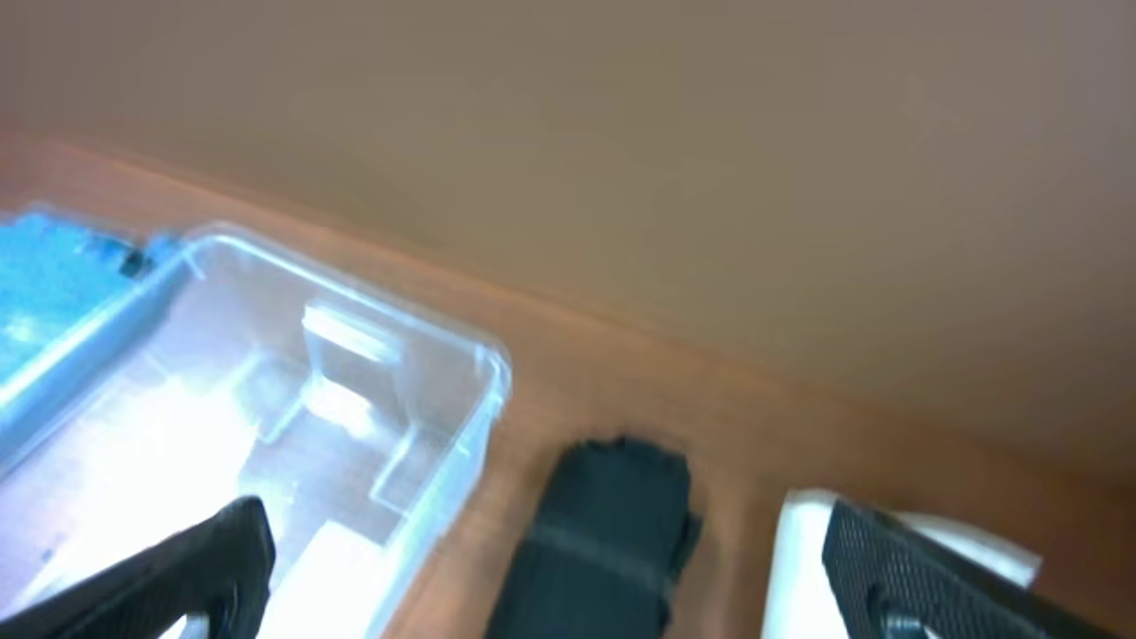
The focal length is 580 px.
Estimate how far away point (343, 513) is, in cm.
45.1
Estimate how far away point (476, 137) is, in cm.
44.6
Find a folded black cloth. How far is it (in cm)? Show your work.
Position in the image: (604, 531)
Edge pixels: (531, 527), (677, 582)
Apparent size = √((677 − 531)² + (582 − 527)²) = 156 px
Real size ≈ 11.2 cm
Distance = focal length × real size / apparent size = 580 × 11.2 / 156 = 41.6 cm
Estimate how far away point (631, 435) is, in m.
0.528
